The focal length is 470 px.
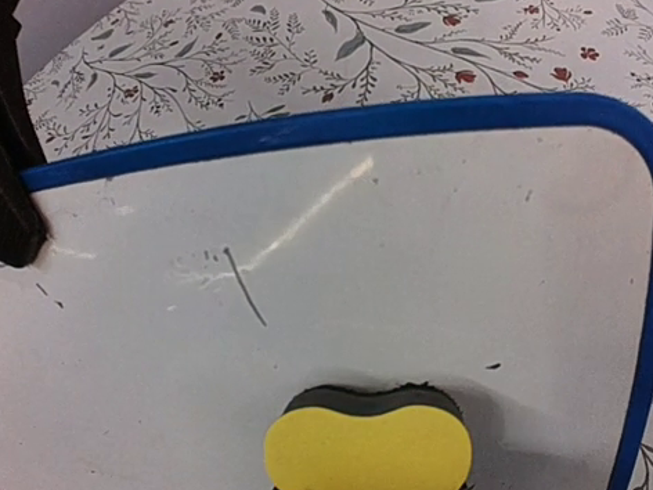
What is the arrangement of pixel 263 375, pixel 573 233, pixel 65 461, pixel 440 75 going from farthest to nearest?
1. pixel 440 75
2. pixel 65 461
3. pixel 263 375
4. pixel 573 233

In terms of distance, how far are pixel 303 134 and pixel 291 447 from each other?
5.6 centimetres

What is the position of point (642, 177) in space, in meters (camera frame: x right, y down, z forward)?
(0.058, -0.013, 0.072)

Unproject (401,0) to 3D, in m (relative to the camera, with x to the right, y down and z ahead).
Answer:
(0.064, -0.219, 0.381)

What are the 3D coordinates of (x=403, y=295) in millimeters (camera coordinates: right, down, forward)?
(15, 10, 89)

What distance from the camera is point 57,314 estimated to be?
0.108 m

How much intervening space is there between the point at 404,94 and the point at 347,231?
261 millimetres

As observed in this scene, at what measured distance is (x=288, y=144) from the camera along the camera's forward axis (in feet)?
0.274

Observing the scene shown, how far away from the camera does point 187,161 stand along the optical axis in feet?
0.290

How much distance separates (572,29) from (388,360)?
0.362 m

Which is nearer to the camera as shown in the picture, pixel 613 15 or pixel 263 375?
pixel 263 375

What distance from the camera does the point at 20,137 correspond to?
0.326 ft

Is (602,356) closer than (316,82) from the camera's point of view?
Yes

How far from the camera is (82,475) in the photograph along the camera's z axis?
0.130 m

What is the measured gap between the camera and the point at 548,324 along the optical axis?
0.085 m

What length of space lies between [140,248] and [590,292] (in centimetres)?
9.3

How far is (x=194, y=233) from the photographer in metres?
0.093

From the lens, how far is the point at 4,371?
0.121m

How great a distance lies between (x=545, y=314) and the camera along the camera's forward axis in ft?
0.276

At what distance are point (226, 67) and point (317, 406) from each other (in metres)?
0.359

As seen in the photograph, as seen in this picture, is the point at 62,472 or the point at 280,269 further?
the point at 62,472

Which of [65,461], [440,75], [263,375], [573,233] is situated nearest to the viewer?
[573,233]

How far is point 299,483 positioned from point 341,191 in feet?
0.178
